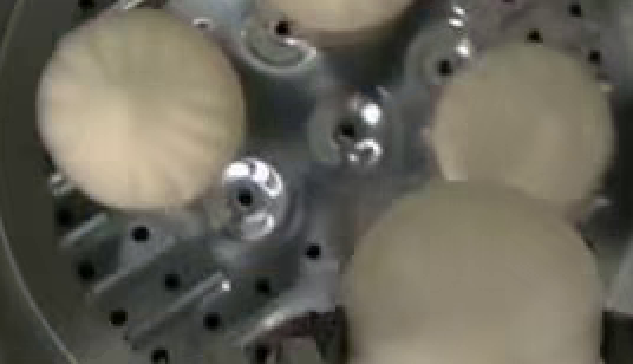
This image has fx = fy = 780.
How far away does the spot at pixel (27, 187) sit from the point where this was shot?
0.330 m
How far away does the spot at pixel (265, 265) sit from the point where this was shot?
0.333 m
How far away does the spot at pixel (46, 135) sit from the point where this was shot?
0.300 m
How far away does the spot at pixel (159, 280) sit from the point where this was shot?
0.332 m
How far away does the spot at pixel (60, 29) sit from the point where this was shot?
0.334 m
How far away does the spot at pixel (211, 48) sit from the point where this was shot?
0.304 m
Distance of the spot at pixel (565, 176) from the lens?
0.295 m
Find the real distance, not the image one, between the spot at pixel (265, 265) and the spot at pixel (27, 187).
0.099 m
